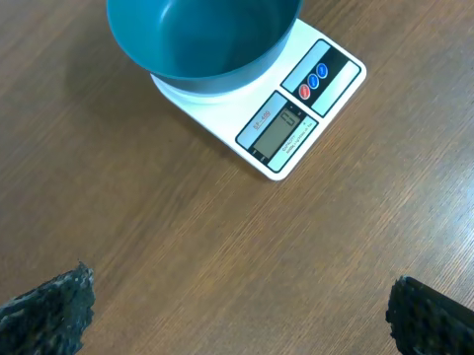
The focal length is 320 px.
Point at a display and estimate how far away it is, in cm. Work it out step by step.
Pixel: (286, 121)
Edge pixels: (261, 152), (292, 113)
Size in the image = √((292 - 261)² + (152 - 113)²) = 50 px
Physical size ≈ 5.1 cm
Distance = focal length · physical size / size in the image = 320 · 5.1 / 50 = 32.6 cm
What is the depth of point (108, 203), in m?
0.344
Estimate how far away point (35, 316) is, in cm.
7.0
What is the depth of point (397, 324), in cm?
9.7
